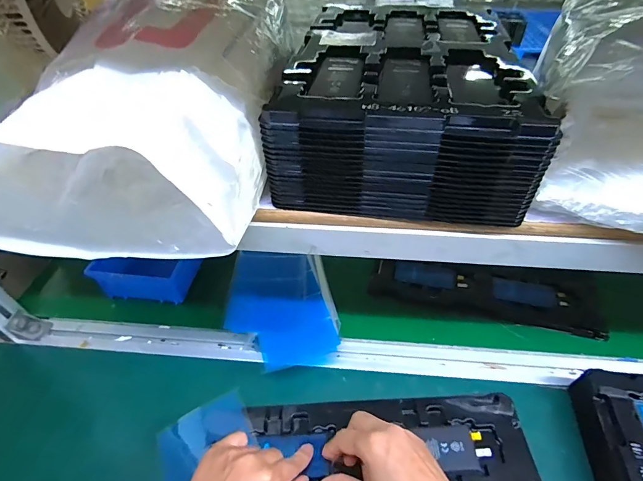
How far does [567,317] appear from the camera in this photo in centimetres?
52.9

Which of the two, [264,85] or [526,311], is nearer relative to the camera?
[264,85]

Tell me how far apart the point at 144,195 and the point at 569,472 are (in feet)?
1.699

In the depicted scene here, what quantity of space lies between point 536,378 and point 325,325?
0.280 metres

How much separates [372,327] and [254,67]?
371mm

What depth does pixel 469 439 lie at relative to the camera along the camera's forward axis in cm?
38.9

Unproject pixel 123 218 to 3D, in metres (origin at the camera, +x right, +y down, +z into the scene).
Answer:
(-0.171, -0.019, 0.326)

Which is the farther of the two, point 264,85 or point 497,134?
point 264,85

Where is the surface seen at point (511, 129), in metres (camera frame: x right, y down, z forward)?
(0.144, -0.084, 0.276)

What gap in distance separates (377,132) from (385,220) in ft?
0.295

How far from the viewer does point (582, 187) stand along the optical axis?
31.6cm

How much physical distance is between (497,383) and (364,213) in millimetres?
298

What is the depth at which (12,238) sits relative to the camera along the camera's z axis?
31.7 centimetres

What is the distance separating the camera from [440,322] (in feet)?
1.724

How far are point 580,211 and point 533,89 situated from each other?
114mm

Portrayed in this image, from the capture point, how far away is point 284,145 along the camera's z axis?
315 millimetres

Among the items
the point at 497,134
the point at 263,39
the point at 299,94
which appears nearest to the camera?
the point at 497,134

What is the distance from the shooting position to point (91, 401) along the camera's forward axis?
1.524ft

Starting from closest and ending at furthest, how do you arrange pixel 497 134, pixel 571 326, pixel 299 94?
pixel 497 134, pixel 299 94, pixel 571 326

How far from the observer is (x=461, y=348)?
498mm

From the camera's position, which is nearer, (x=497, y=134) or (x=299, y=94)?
(x=497, y=134)

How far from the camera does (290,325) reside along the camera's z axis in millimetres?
483

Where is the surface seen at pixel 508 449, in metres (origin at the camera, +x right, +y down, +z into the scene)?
(0.192, 0.215, 0.378)
